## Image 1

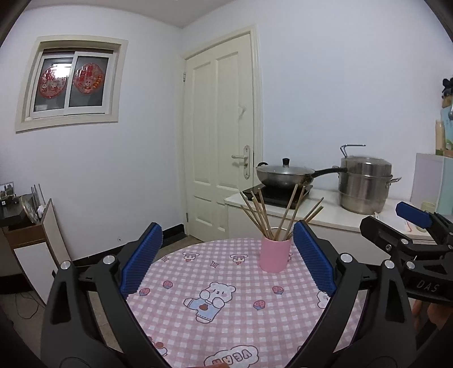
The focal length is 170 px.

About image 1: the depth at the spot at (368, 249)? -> The range from the camera to the spot at (368, 249) is 451 mm.
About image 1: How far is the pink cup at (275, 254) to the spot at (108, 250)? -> A straight line from the pink cup at (275, 254) to the spot at (108, 250) would be 1615 mm long.
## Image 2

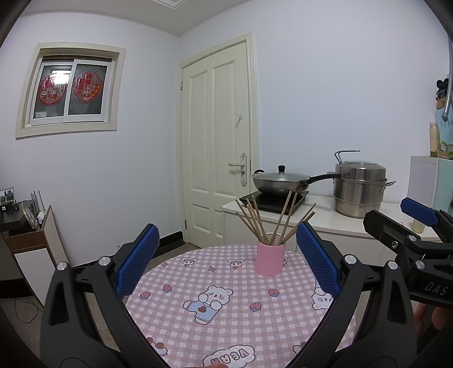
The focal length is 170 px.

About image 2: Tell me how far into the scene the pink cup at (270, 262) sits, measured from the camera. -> The pink cup at (270, 262) sits 421 mm from the camera.
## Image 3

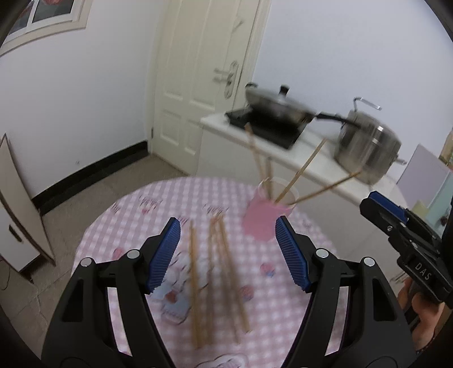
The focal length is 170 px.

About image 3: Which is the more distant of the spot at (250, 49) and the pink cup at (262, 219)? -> Between the spot at (250, 49) and the pink cup at (262, 219), the greater distance from the camera belongs to the spot at (250, 49).
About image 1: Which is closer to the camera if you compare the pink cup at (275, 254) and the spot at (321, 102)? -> Checking the pink cup at (275, 254) against the spot at (321, 102), the one with less depth is the pink cup at (275, 254).
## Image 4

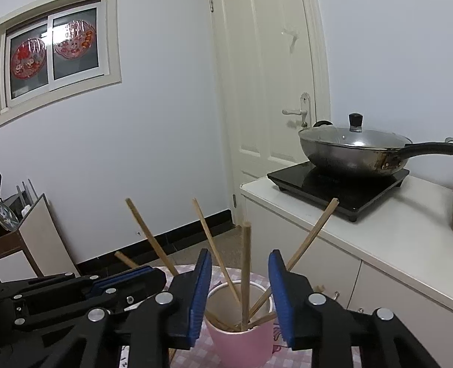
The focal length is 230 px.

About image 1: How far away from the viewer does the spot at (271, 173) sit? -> The spot at (271, 173) has a depth from the camera of 800 mm.
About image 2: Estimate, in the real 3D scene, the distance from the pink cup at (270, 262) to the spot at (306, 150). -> The distance of the pink cup at (270, 262) from the spot at (306, 150) is about 826 mm.
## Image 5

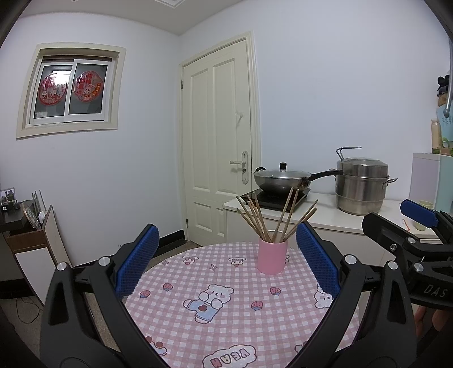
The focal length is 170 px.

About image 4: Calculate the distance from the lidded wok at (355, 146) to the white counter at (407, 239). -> The distance separating the lidded wok at (355, 146) and the white counter at (407, 239) is roughly 215 mm.
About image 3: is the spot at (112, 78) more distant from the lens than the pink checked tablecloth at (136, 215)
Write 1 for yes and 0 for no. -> 1
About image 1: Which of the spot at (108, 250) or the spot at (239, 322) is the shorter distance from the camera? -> Weighing the spot at (108, 250) against the spot at (239, 322) for camera distance, the nearer is the spot at (239, 322).
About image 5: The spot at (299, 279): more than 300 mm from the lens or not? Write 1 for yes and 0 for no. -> 1
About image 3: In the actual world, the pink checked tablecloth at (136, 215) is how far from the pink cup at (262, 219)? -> Measured in 3D, the distance from the pink checked tablecloth at (136, 215) to the pink cup at (262, 219) is 256 mm.
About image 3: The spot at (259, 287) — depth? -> Along the camera's viewing axis, the spot at (259, 287) is 260 mm out.
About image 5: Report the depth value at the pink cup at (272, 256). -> The estimated depth of the pink cup at (272, 256) from the camera is 414 mm.
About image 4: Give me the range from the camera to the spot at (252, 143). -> Judging by eye, the spot at (252, 143) is 1418 mm from the camera.
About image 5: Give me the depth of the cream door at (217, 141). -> Looking through the camera, the cream door at (217, 141) is about 1478 mm away.
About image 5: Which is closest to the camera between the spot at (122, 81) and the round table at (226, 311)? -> Between the spot at (122, 81) and the round table at (226, 311), the one closer to the camera is the round table at (226, 311).
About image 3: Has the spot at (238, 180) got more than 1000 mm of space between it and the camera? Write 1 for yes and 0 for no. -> 0
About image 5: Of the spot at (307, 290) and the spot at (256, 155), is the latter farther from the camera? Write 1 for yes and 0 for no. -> 1
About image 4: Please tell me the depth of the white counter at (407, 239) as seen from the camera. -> The distance from the camera to the white counter at (407, 239) is 323 mm.
